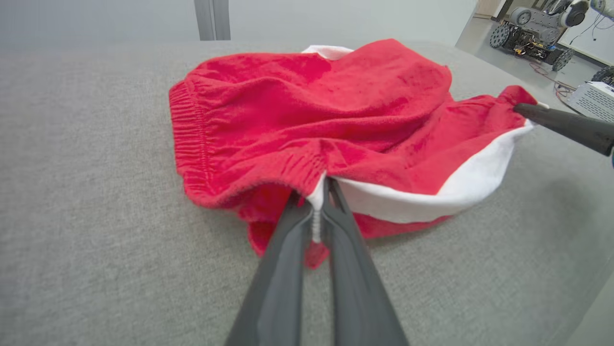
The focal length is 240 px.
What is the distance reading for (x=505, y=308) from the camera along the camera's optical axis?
0.143 metres

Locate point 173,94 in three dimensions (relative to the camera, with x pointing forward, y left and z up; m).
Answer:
(0.156, 0.090, 0.049)

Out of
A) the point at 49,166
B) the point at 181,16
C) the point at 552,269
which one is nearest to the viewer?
the point at 49,166

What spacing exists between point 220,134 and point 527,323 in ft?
0.780

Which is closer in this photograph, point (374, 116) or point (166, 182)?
point (166, 182)

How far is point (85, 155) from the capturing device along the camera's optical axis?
0.152 metres

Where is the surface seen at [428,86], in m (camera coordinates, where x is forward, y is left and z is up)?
(0.194, -0.102, 0.067)

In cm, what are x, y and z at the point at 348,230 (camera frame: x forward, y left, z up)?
(7.2, -1.3, -2.0)

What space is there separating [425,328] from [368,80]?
183 millimetres

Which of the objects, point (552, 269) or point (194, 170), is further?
point (552, 269)

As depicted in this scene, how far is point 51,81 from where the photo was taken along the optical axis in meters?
0.203

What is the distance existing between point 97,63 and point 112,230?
0.216 metres

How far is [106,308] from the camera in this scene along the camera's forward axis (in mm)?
104

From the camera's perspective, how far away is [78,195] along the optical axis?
13.3 cm

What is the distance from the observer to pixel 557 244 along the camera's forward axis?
183mm

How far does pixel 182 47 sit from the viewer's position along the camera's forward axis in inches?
11.46

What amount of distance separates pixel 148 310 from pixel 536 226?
0.281 meters

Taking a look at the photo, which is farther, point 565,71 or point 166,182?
point 565,71

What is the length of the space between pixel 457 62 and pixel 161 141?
0.511 meters

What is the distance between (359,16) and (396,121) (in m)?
0.695

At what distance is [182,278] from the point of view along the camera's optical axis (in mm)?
117

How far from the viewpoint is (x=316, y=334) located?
0.114 m

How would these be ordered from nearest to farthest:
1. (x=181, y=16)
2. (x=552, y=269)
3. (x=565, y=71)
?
(x=552, y=269) < (x=181, y=16) < (x=565, y=71)
